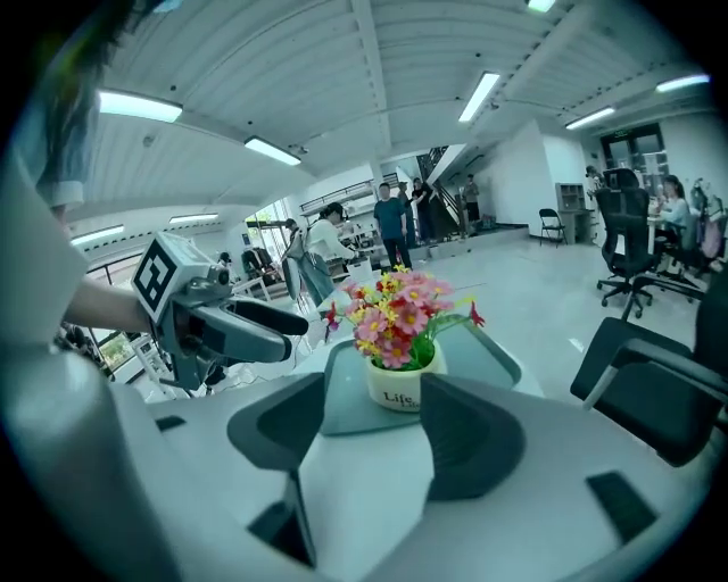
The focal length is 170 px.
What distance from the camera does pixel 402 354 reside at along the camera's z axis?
0.640 ft

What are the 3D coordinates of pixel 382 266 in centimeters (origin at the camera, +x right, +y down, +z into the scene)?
(30.3, -47.2, 390.0)

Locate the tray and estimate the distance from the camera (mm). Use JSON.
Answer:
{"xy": [491, 355], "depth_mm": 272}

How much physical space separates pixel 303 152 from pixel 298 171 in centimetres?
86.9

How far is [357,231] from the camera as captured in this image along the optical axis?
3725 millimetres

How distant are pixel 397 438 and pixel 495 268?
9.757ft

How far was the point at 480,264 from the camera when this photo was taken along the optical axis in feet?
8.916

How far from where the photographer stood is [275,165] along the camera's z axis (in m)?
2.668

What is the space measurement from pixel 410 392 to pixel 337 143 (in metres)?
3.838

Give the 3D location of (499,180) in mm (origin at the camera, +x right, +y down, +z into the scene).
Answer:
(3534, -2907, 3549)

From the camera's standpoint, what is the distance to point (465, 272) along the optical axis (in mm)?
2615

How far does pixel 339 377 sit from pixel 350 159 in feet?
14.475

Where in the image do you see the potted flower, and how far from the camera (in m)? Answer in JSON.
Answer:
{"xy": [398, 340], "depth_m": 0.195}

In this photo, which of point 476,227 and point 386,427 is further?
point 476,227

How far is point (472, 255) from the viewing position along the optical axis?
3332 mm

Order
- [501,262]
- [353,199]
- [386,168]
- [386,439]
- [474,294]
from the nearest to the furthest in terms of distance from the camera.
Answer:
[386,439] → [474,294] → [501,262] → [353,199] → [386,168]

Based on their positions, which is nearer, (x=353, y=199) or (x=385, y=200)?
(x=385, y=200)

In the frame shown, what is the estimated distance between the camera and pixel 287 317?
0.208 metres

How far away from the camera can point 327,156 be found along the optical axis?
3.028m
